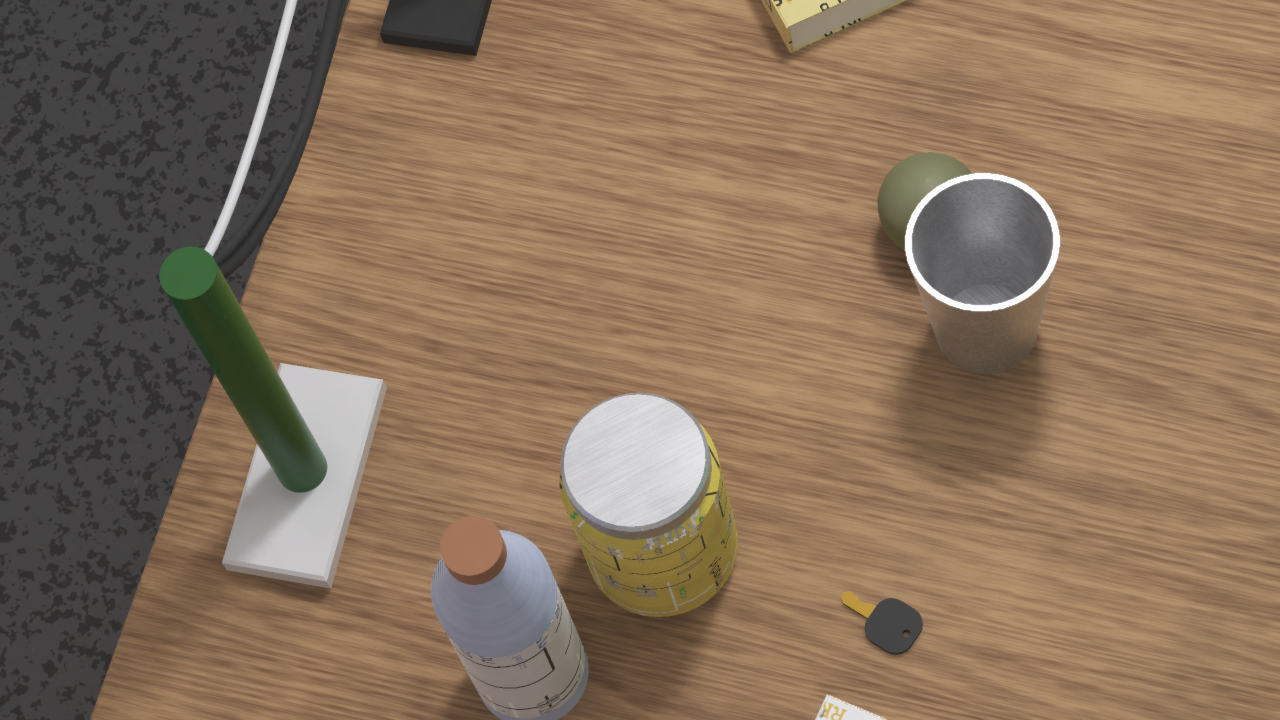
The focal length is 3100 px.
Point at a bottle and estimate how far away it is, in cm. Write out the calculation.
Pixel: (508, 622)
Edge pixels: (453, 646), (560, 593)
Size in the image = √((560 - 453)² + (646 - 593)²) = 119 px
Real size ≈ 5.8 cm
Depth = focal length × real size / size in the image = 3100 × 5.8 / 119 = 151.1 cm
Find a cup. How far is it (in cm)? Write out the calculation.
Pixel: (983, 264)
Edge pixels: (906, 252), (1048, 290)
Size in the image = √((1048 - 906)² + (290 - 252)²) = 147 px
Real size ≈ 7.6 cm
Depth = focal length × real size / size in the image = 3100 × 7.6 / 147 = 160.3 cm
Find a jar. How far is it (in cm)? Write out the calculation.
Pixel: (648, 504)
Edge pixels: (575, 533), (722, 476)
Size in the image = √((722 - 575)² + (533 - 476)²) = 158 px
Real size ≈ 7.9 cm
Depth = focal length × real size / size in the image = 3100 × 7.9 / 158 = 155.0 cm
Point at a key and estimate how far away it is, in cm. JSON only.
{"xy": [887, 622], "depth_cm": 161.7}
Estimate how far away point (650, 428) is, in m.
1.546
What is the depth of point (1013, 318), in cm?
159.0
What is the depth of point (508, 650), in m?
1.512
